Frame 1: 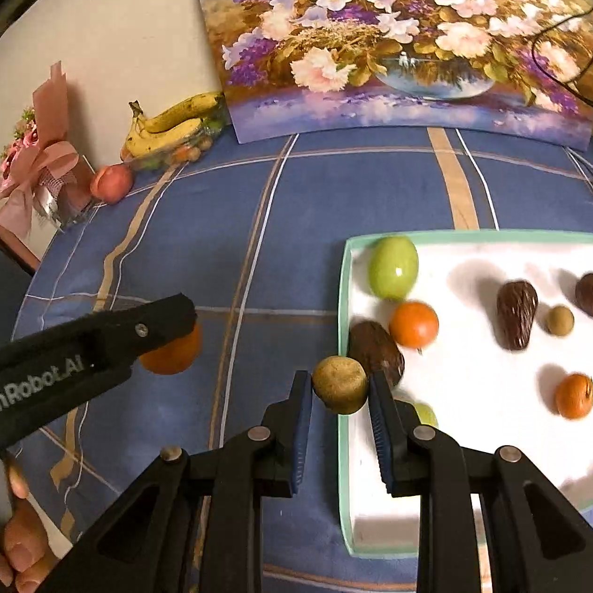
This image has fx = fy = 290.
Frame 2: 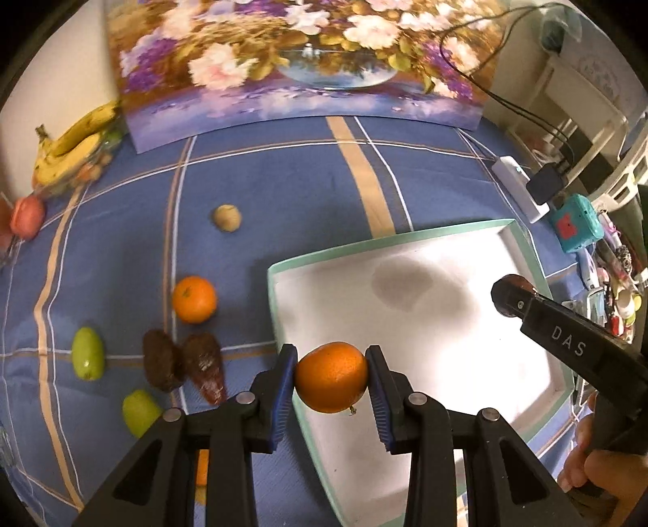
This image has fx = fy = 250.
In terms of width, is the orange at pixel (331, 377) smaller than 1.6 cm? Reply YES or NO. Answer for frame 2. NO
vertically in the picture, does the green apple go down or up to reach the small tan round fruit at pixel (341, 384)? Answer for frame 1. down
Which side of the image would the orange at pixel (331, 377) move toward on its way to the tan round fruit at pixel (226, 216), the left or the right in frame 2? left
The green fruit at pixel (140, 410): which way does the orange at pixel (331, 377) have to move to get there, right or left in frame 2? left
